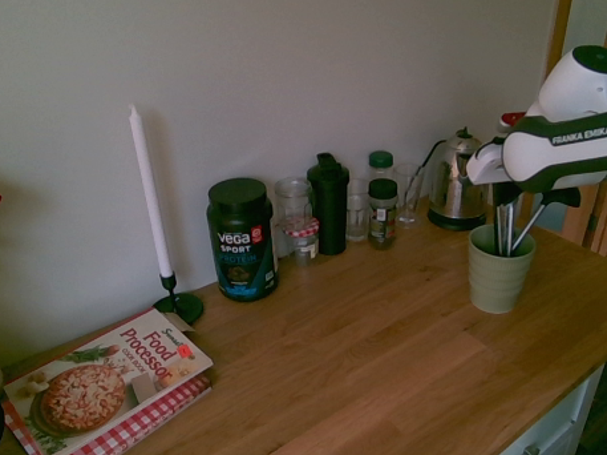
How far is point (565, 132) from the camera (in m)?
0.60
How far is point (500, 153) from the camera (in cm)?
80.4
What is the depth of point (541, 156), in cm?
63.3
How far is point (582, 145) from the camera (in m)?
0.58
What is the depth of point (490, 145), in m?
0.80
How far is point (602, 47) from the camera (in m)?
0.68
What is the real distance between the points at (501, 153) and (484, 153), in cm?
2.6
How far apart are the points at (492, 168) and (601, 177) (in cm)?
18.8
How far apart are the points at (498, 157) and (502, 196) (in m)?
0.14
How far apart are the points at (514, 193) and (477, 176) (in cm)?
12.5
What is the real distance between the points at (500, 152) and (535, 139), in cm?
16.8
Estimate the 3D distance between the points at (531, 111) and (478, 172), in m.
0.12
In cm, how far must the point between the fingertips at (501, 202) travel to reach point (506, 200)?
1.7
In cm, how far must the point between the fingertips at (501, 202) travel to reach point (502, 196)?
4.5
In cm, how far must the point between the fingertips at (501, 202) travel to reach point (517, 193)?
4.7
